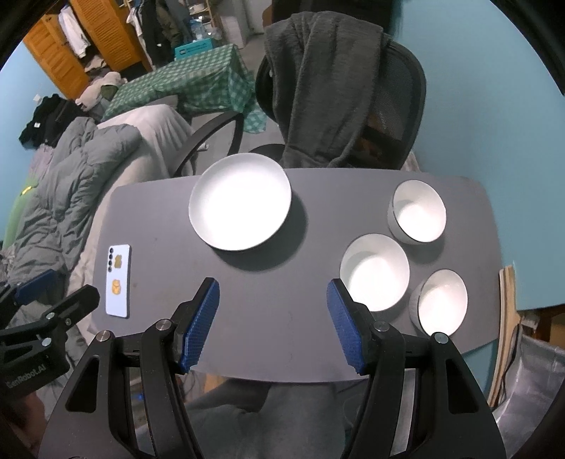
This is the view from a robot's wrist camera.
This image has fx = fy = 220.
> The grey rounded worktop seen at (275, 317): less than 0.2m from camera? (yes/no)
No.
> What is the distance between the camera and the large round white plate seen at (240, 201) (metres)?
0.353m.
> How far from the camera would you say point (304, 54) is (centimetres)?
35.0cm.
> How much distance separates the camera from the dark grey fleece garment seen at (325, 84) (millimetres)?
395mm.
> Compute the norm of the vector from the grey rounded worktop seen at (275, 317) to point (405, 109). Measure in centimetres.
44.7cm.
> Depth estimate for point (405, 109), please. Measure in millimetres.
323mm.
